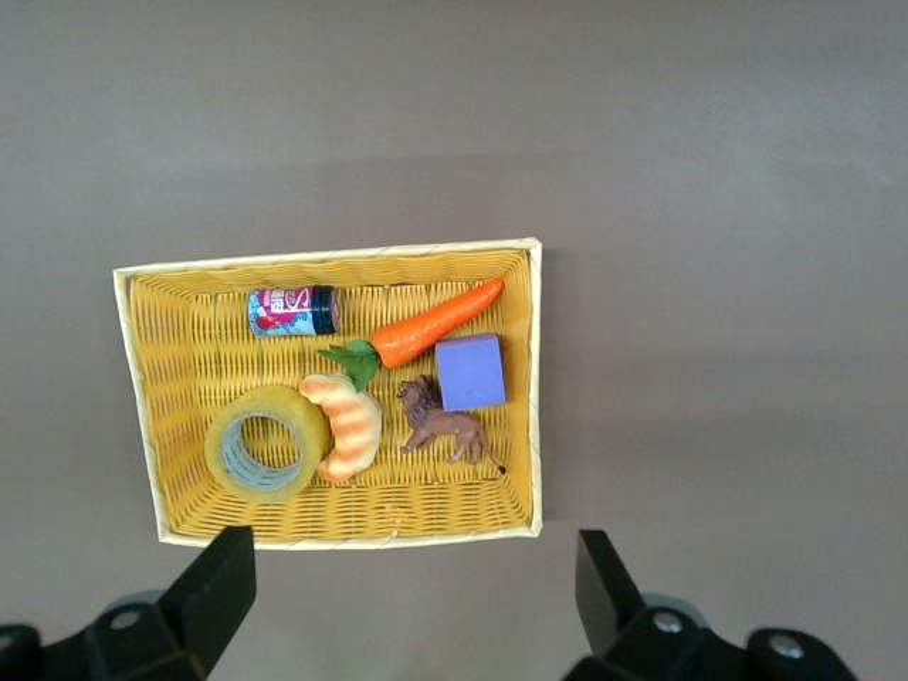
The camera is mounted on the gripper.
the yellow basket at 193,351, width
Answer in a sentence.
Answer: The yellow basket at 193,351 measures 38.5 cm across.
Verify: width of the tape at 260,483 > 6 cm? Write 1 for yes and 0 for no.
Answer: 1
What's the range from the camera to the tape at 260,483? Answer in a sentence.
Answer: The z-distance from the camera to the tape at 260,483 is 56.0 cm.
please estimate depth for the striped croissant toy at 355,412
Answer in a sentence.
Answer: From where the picture was taken, the striped croissant toy at 355,412 is about 54.9 cm away.
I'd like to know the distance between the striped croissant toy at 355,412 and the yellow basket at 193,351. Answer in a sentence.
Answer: The distance separating the striped croissant toy at 355,412 and the yellow basket at 193,351 is roughly 18.7 cm.
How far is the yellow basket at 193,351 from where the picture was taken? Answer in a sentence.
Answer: Measured from the camera, the yellow basket at 193,351 is 57.3 cm away.
